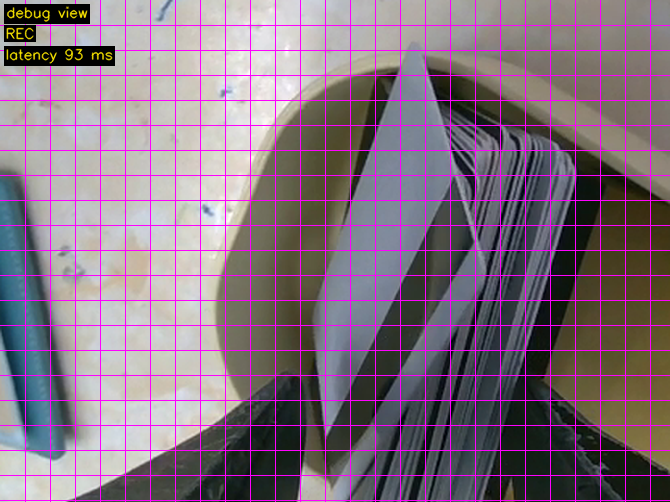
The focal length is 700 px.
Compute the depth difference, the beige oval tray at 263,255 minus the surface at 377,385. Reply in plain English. by 34 millimeters
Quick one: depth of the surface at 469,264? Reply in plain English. Looks like 109 millimeters.
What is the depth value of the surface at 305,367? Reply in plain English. It's 180 millimeters away.
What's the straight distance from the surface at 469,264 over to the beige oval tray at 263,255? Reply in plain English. About 67 millimeters, straight-line.
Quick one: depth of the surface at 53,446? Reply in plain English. It's about 263 millimeters away.
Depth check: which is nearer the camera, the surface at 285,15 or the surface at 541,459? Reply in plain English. Looks like the surface at 541,459.
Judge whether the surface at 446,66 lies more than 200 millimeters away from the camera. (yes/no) No.
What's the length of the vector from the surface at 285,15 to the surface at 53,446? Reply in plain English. Best guess: 177 millimeters.
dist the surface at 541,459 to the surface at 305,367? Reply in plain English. roughly 83 millimeters
